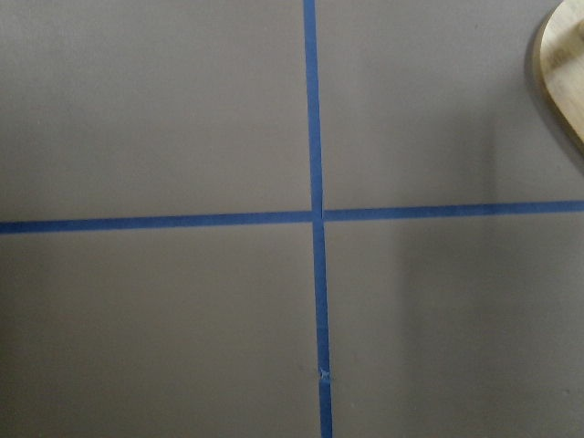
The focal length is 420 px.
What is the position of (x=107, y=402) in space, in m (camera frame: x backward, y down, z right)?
(-0.349, 0.150, -0.153)

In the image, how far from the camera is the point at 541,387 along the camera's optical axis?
0.357 meters

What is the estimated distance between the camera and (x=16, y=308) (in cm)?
34.8

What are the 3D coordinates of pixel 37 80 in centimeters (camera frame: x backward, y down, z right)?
(-34.9, -11.6, -21.0)

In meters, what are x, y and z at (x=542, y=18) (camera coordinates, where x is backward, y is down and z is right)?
(-0.357, -0.172, 0.212)

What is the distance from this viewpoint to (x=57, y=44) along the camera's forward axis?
350 millimetres

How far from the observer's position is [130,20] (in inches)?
13.81

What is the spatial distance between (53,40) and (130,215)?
0.159 meters

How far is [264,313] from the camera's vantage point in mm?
352

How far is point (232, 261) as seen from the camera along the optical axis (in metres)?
0.352

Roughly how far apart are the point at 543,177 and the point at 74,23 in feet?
1.352

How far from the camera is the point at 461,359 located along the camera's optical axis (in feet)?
1.166

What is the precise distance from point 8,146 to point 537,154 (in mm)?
441

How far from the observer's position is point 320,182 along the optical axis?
1.160 feet

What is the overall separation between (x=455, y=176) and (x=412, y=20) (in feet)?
0.445

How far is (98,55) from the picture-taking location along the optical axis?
0.350 m

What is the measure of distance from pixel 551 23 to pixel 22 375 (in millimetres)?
525

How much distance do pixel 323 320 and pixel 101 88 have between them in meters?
0.266
